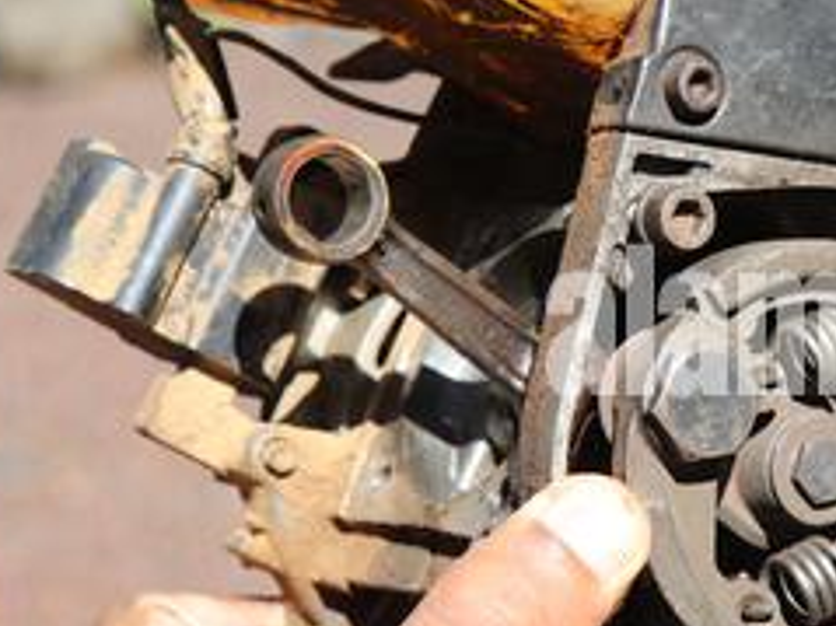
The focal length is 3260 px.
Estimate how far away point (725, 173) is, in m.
0.55
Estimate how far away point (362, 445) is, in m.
0.60
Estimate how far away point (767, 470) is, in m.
0.54
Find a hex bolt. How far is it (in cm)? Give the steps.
Pixel: (701, 403)
Endpoints: (669, 351), (729, 456)
Size in pixels = √((729 − 669)² + (456 − 351)²) = 121 px
Physical size ≈ 2.0 cm
Depth = focal length × physical size / size in pixels = 3260 × 2.0 / 121 = 53.9 cm
